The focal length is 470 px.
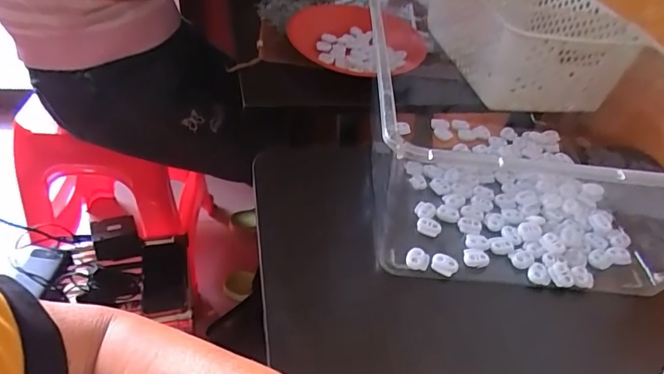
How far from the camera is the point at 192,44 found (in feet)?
2.61

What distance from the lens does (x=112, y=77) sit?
0.77m

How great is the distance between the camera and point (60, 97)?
787 millimetres

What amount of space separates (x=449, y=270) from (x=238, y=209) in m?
1.16

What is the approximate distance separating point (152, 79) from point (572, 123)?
65.3 cm

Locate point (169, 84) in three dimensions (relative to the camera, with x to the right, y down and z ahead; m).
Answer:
(-0.278, -0.175, 0.809)

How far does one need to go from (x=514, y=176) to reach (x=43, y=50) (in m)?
0.71

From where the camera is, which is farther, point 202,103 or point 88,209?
point 88,209

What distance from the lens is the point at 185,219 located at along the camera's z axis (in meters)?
1.39

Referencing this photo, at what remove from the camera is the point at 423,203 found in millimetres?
449

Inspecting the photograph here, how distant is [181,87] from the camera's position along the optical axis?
812 millimetres

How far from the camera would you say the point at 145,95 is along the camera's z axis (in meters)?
0.80

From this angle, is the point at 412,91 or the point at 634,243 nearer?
the point at 634,243

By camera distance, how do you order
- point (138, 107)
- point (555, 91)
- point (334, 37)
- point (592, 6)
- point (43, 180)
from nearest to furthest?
1. point (592, 6)
2. point (555, 91)
3. point (334, 37)
4. point (138, 107)
5. point (43, 180)

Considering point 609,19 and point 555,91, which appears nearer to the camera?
point 609,19

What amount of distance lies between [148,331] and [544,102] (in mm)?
545

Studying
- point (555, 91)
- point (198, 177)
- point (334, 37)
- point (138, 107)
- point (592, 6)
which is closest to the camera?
point (592, 6)

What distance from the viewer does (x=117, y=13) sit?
0.70 meters

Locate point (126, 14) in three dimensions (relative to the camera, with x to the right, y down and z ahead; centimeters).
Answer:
(-30.7, -25.8, 70.8)

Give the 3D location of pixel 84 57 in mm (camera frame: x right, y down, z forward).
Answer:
(-392, -204, 751)

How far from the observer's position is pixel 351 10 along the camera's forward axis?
0.74 metres

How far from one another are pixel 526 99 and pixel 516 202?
0.21m

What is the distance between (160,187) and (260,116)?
0.30 meters
